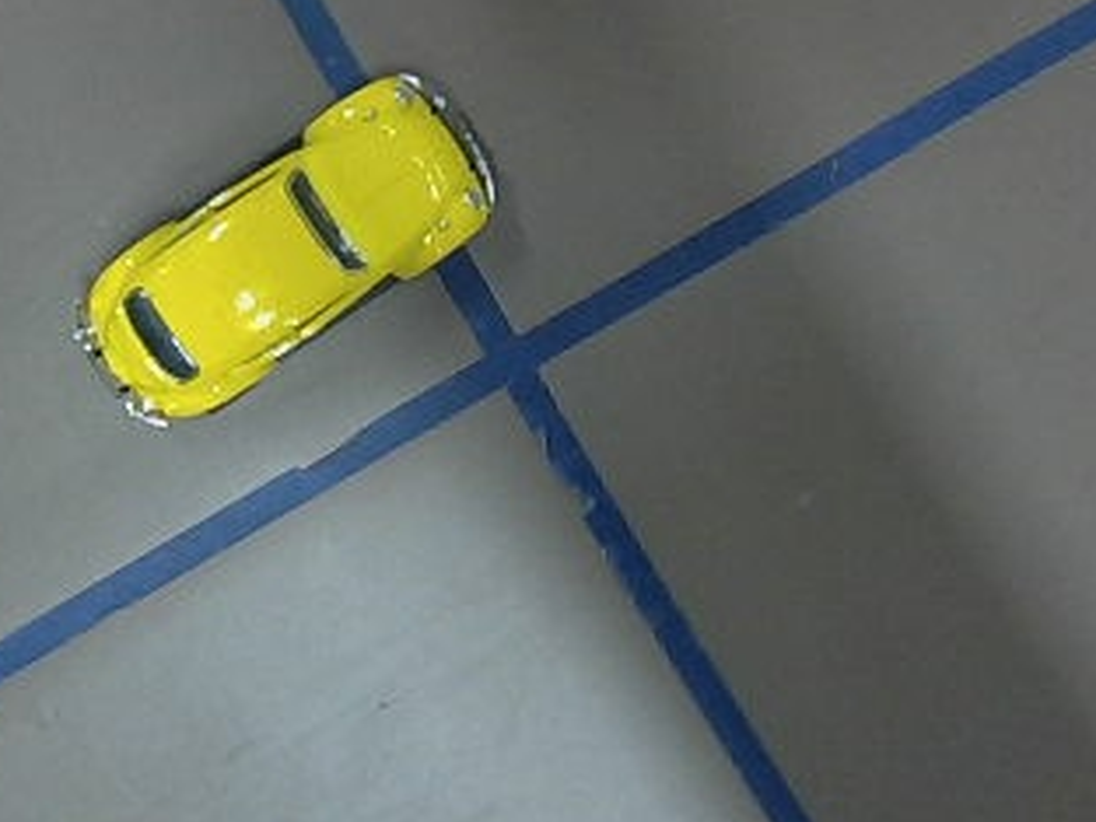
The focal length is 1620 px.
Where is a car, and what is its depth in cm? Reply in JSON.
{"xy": [379, 190], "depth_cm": 39.3}
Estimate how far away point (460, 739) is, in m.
0.44
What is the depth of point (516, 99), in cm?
42.1
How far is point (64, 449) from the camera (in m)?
0.43
